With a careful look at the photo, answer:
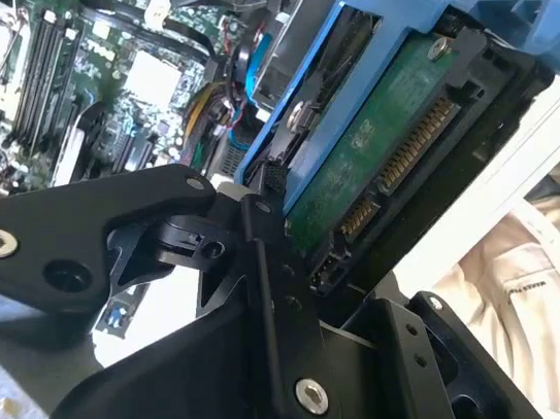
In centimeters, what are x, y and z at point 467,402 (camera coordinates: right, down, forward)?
(4.5, 4.7, 9.6)

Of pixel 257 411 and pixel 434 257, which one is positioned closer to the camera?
pixel 257 411

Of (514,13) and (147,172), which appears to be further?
(147,172)

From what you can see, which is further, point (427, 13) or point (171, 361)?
point (427, 13)

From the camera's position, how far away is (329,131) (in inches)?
5.01

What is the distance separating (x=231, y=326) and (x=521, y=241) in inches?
28.34

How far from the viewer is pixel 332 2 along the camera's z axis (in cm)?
26.0

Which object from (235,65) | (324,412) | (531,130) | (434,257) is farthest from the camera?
(434,257)

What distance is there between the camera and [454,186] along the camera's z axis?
0.090m

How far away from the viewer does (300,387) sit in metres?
0.063

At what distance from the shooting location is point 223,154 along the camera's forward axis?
0.337m

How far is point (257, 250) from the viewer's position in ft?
0.298

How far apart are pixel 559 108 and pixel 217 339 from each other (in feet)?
1.666

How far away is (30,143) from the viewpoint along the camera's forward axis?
43.3 cm

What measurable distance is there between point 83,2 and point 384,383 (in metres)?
0.273

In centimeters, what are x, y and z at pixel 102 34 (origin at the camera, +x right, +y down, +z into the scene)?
(-16.8, -16.6, 38.9)

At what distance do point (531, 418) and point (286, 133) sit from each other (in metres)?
0.120

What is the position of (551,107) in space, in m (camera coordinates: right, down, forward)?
(0.298, -0.112, 0.443)

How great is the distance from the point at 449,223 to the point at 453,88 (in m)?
0.477

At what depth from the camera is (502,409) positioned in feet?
0.285

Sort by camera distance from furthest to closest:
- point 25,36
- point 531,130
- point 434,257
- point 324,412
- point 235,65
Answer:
point 434,257
point 531,130
point 25,36
point 235,65
point 324,412

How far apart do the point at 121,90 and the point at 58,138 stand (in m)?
0.087

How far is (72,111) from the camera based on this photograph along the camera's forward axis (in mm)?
419
